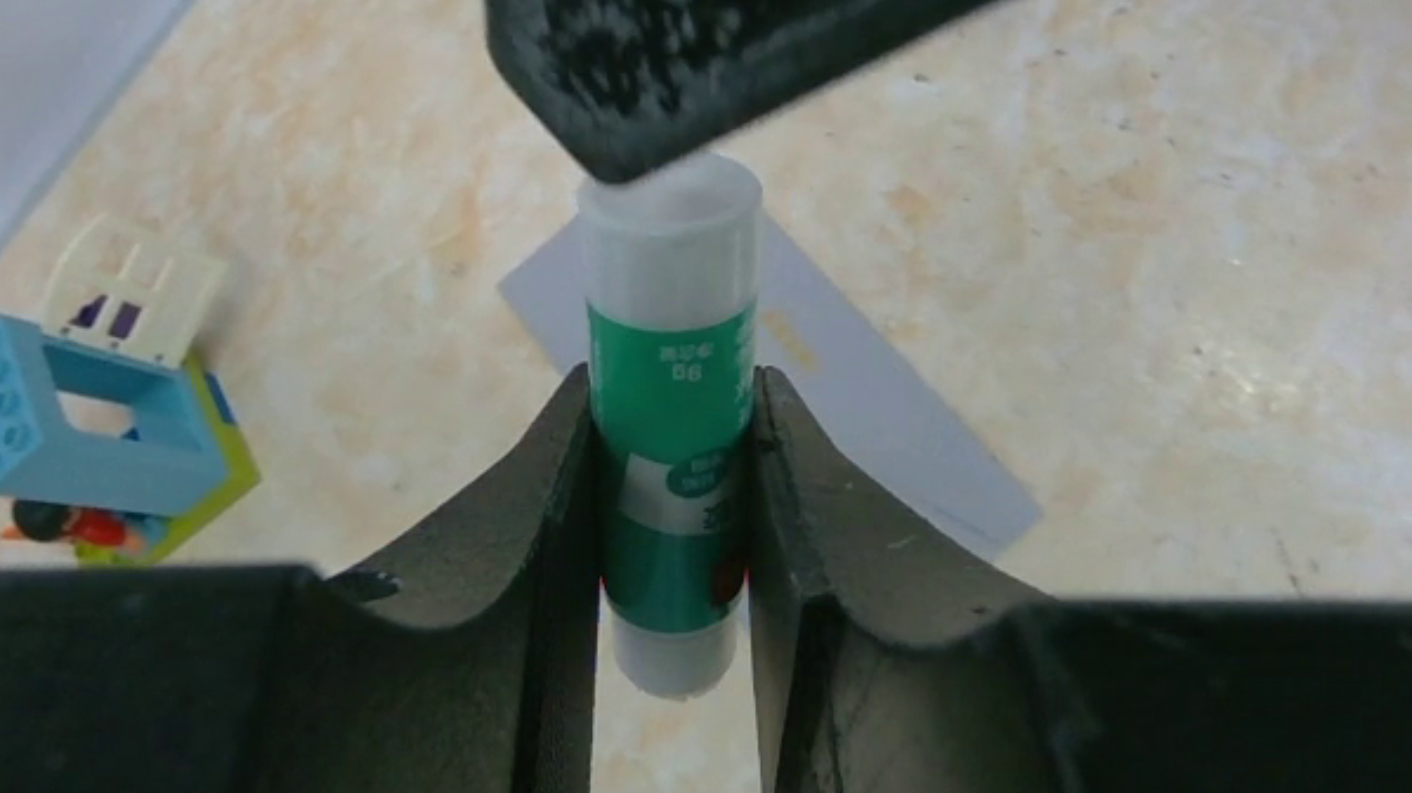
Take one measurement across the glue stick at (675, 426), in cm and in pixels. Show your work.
Physical span: about 1.7 cm
Edges: (596, 426), (744, 426)
Apparent span = 744 - 596 = 148 px
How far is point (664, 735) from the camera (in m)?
0.377
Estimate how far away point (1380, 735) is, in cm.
3.1
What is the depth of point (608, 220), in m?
0.107
